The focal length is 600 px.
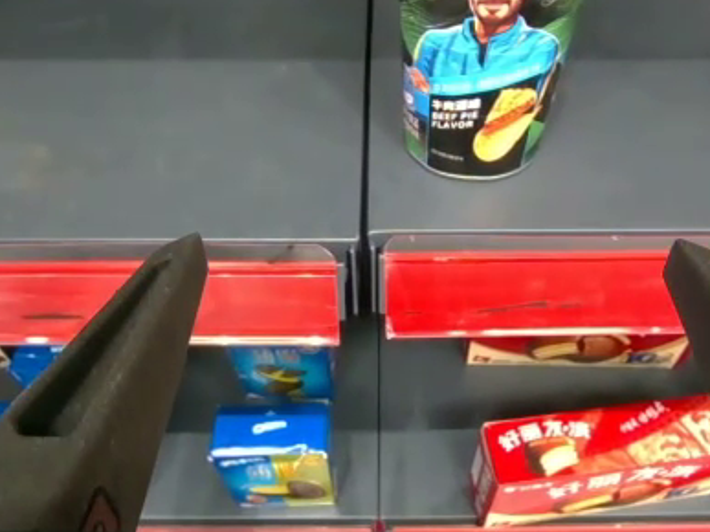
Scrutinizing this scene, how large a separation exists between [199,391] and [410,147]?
1.451 feet

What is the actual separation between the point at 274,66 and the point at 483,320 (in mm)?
185

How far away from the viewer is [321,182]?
279mm

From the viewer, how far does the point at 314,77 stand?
32.9cm

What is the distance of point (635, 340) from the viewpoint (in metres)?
0.600

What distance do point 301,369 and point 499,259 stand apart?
1.201 feet

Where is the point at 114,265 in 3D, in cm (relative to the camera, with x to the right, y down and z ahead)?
(-10.2, 0.0, 26.4)

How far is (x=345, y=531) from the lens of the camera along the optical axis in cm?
55.7

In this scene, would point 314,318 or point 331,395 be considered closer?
point 314,318

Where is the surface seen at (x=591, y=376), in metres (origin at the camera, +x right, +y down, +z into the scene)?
(0.254, 0.119, 0.624)

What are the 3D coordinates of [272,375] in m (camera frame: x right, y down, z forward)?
(-0.079, 0.106, 0.586)

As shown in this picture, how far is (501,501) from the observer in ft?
1.610

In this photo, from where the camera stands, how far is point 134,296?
100 mm

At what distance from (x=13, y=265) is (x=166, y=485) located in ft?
1.233

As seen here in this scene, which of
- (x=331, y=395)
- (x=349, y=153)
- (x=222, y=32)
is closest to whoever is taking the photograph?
(x=349, y=153)

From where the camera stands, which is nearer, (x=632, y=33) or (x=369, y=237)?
(x=369, y=237)

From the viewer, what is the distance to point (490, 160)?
0.854 feet

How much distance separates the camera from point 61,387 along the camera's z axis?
0.082 meters

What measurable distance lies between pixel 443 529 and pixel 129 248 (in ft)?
1.384

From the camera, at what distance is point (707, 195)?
0.256 meters

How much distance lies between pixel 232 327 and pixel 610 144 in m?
0.197

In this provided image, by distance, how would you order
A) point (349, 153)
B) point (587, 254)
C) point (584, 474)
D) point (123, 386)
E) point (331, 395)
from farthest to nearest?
1. point (331, 395)
2. point (584, 474)
3. point (349, 153)
4. point (587, 254)
5. point (123, 386)

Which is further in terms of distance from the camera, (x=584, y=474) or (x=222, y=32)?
(x=584, y=474)
